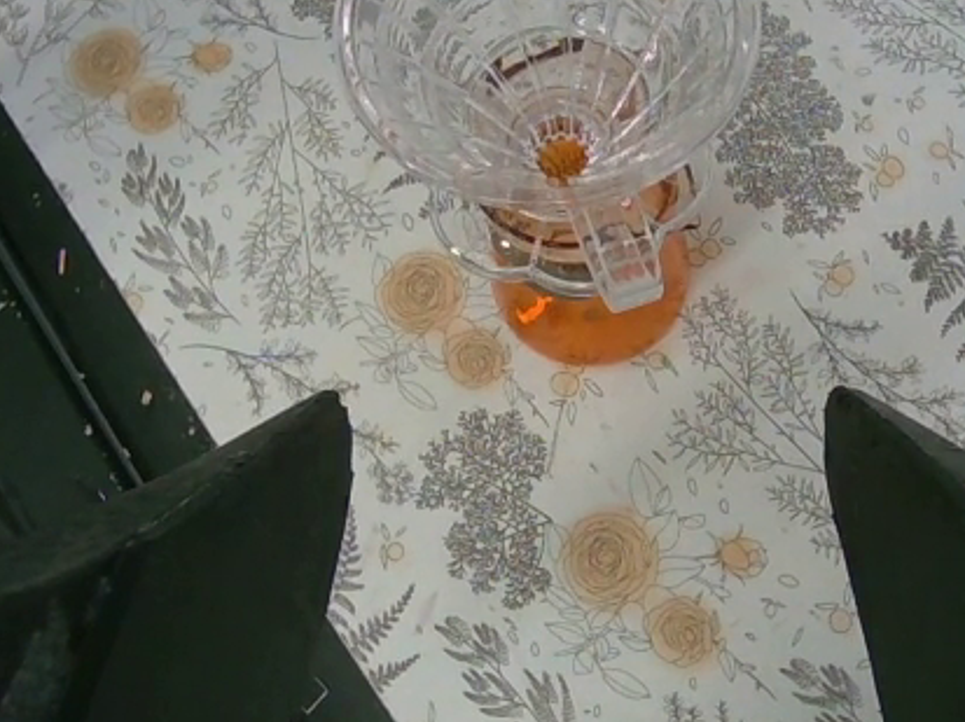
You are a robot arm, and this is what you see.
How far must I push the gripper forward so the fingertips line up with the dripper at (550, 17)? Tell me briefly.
About 6.2in along the axis.
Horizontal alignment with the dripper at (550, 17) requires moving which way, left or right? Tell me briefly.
Left, as far as I can tell.
